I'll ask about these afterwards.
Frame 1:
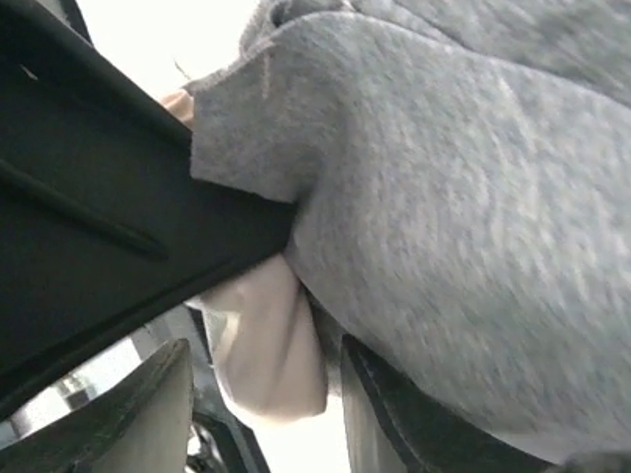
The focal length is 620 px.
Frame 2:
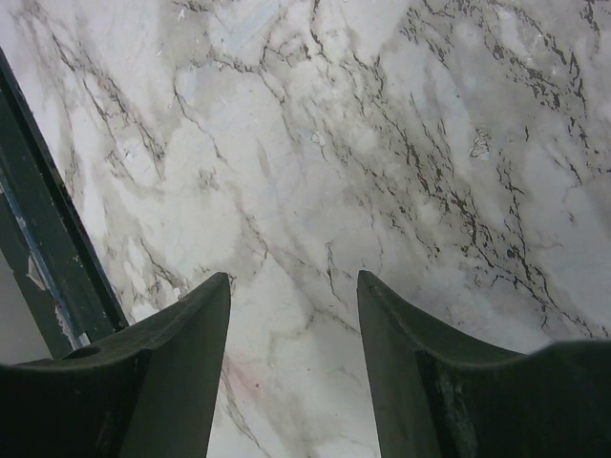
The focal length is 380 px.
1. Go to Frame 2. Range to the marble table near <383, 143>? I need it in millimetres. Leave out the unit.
157
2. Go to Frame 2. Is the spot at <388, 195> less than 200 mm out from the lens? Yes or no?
yes
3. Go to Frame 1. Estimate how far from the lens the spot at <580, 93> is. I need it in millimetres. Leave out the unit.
76
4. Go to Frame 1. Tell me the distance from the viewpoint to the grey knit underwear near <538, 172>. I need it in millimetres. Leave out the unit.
81
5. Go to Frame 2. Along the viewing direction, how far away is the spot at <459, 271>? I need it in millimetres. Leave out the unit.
154
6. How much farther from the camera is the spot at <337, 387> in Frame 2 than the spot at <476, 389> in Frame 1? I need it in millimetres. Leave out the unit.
105
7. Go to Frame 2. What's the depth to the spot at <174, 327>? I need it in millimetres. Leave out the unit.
90
